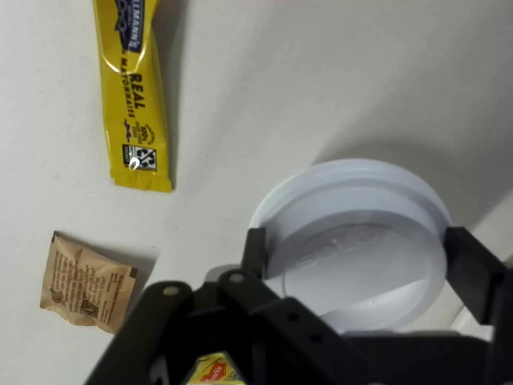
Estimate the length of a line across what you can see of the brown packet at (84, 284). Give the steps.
True size ≈ 4.8 cm
Endpoints: (45, 271), (130, 300)
Apparent size = sqrt((130 - 45)^2 + (300 - 271)^2) = 90 px
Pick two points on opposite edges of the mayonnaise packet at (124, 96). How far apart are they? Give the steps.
True size ≈ 2.5 cm
Endpoints: (101, 98), (162, 94)
Apparent size = sqrt((162 - 101)^2 + (98 - 94)^2) = 61 px
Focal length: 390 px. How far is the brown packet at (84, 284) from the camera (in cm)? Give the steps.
Distance = focal length * true size / apparent size = 390 * 4.8 / 90 = 20.8 cm
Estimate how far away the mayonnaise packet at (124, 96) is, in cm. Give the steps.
Distance = focal length * true size / apparent size = 390 * 2.5 / 61 = 16.0 cm
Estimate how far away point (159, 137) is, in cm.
17.0
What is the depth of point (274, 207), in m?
0.159
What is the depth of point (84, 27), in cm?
15.2
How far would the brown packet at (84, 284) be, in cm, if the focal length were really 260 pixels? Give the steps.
Distance = focal length * true size / apparent size = 260 * 4.8 / 90 = 13.9 cm
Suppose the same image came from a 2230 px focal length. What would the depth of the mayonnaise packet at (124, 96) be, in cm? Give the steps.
Distance = focal length * true size / apparent size = 2230 * 2.5 / 61 = 91.4 cm
